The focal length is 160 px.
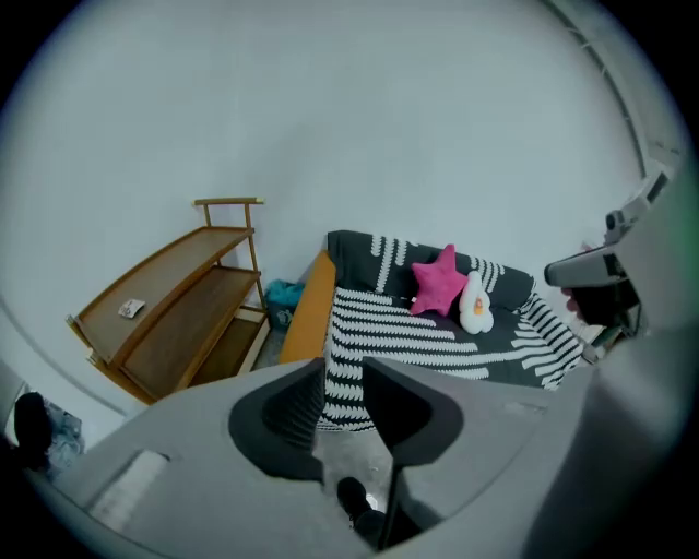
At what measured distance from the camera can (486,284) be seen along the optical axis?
0.86 m

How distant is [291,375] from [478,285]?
39.49 inches

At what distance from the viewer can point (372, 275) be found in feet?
2.73

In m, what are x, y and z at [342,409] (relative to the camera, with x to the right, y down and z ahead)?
(-0.021, 0.409, 0.421)

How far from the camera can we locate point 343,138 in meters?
0.58

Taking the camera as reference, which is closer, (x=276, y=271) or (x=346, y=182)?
(x=346, y=182)

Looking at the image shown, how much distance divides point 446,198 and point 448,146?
245mm

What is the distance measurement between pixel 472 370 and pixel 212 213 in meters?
1.41

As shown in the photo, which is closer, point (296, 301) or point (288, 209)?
point (288, 209)

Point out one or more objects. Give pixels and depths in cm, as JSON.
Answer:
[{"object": "blanket", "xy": [437, 339], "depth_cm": 66.7}]

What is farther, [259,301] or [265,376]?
[259,301]

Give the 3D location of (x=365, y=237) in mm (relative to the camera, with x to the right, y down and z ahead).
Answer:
(80, -192, 802)

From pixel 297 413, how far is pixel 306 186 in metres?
0.81

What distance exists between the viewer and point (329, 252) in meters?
0.79

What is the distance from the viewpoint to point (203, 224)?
0.63 m

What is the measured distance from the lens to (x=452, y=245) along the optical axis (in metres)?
0.70

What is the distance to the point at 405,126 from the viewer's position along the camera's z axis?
539 mm

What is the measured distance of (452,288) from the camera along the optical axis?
0.72m
